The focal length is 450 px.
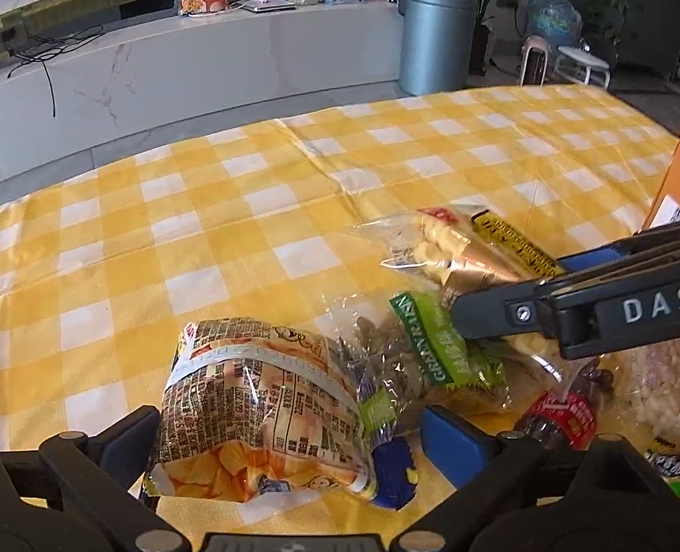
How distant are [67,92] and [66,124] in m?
0.10

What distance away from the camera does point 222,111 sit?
1308 millimetres

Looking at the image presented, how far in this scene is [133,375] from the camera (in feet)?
0.60

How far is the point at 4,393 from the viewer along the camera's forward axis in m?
0.17

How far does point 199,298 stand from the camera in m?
0.22

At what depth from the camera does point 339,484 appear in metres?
0.13

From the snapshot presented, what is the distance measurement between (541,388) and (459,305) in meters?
0.06

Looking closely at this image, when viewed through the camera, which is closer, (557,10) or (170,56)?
(170,56)

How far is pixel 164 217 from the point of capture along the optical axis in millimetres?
266

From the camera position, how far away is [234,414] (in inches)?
5.02

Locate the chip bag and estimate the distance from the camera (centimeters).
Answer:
[265,415], 12.8 centimeters

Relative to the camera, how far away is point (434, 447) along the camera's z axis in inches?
4.75

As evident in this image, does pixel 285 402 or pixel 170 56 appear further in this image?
pixel 170 56

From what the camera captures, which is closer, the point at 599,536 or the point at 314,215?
the point at 599,536

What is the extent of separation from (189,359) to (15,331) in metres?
0.14

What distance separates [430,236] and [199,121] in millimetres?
1256

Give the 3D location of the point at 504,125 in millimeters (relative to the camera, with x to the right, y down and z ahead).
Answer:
(160, -145, 394)

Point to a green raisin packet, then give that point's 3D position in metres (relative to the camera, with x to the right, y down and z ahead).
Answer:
(434, 348), at (0.036, 0.027, 0.165)

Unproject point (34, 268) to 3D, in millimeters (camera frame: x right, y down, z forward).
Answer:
(-186, -7, 230)
